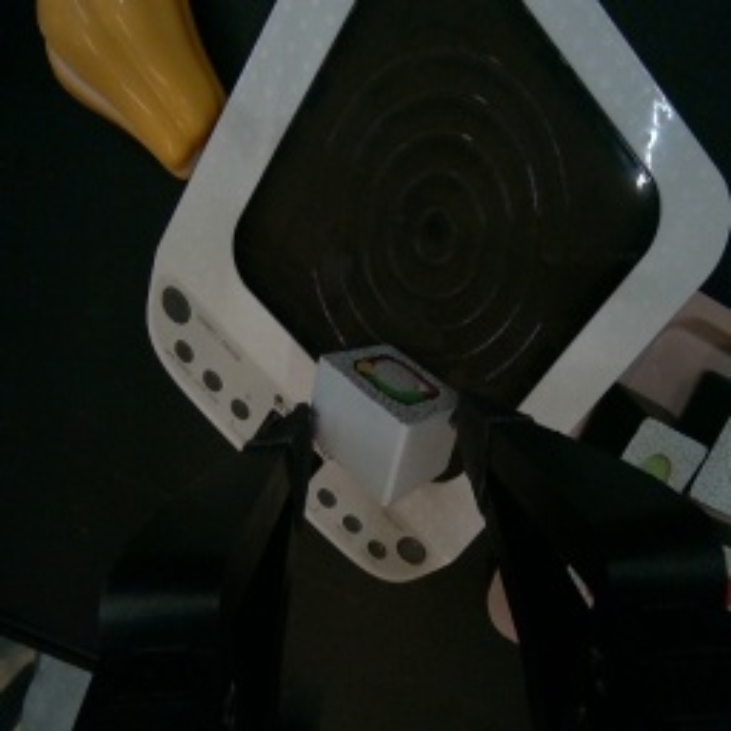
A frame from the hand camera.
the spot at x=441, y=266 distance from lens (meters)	0.187
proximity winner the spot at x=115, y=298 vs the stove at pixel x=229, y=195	stove at pixel x=229, y=195
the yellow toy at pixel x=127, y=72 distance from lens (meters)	0.165
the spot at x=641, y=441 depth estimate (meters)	0.181
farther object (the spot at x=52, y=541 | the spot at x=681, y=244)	spot at x=52, y=541
